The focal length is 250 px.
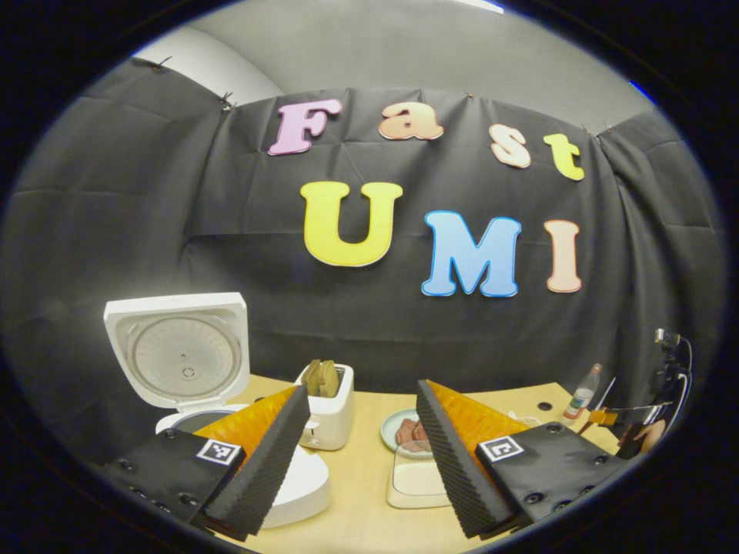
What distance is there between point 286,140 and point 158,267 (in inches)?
31.31

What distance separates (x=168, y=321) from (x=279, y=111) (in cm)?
112.1

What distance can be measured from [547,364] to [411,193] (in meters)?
0.964

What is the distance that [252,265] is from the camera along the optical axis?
86.1 cm

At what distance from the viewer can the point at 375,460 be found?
1.432ft

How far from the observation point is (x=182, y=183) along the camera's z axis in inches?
30.01

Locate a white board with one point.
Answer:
[415, 481]

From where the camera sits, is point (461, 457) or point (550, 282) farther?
point (550, 282)

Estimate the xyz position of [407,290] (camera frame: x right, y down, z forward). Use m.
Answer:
(0.129, 0.052, 0.824)

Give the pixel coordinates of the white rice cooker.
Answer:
(295,488)

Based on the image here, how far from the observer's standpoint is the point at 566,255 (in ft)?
2.415

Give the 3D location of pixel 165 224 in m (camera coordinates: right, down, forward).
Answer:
(-0.817, -0.249, 0.718)

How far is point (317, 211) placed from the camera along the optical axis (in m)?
0.839

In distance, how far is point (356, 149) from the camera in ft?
2.717

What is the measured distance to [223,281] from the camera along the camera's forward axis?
86.9 cm

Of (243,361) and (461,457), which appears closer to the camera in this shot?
(461,457)

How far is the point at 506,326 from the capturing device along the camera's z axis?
78.7 centimetres

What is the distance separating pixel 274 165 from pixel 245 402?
40.12 inches

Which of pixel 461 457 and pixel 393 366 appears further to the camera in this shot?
pixel 393 366
